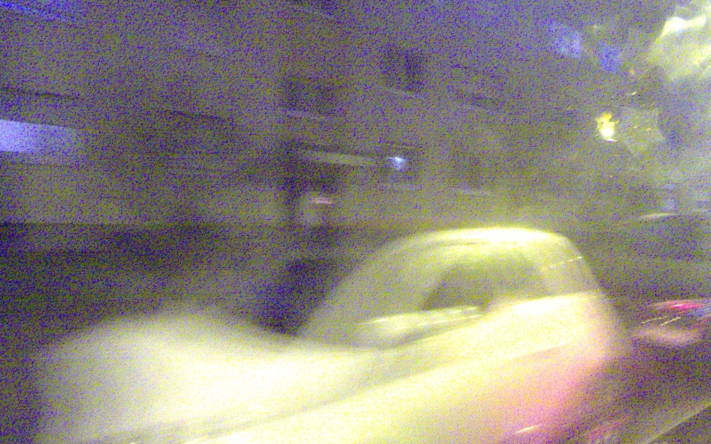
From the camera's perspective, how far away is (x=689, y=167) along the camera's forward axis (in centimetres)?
2842

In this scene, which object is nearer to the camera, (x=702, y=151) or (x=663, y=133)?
(x=663, y=133)

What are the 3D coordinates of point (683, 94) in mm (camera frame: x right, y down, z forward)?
(16542, -6175, 27624)

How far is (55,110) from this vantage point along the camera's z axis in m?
11.1

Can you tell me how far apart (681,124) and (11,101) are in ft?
95.5

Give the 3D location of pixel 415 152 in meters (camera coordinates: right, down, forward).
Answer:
(1.99, -2.24, 18.20)

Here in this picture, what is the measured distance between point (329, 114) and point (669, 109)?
1982 cm

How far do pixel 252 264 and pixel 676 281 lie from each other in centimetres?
414

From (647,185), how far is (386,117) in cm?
1483

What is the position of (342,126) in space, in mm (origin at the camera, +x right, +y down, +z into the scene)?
(-366, -2619, 15556)

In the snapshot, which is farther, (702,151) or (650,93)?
(702,151)

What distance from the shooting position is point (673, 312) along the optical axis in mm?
5133

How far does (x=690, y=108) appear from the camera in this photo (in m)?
28.2

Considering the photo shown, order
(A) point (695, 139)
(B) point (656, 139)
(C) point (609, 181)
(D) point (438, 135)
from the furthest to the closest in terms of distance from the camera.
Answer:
(A) point (695, 139) > (B) point (656, 139) > (C) point (609, 181) > (D) point (438, 135)

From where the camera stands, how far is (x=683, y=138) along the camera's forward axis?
92.6 ft

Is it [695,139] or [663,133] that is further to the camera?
[695,139]

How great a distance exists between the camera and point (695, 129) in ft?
93.9

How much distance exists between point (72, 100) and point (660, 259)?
36.0 ft

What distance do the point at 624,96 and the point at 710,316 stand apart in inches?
870

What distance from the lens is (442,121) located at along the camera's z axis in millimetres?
17537

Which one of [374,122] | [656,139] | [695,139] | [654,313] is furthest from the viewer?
[695,139]

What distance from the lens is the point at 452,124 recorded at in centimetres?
1780

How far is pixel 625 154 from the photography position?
24.4m
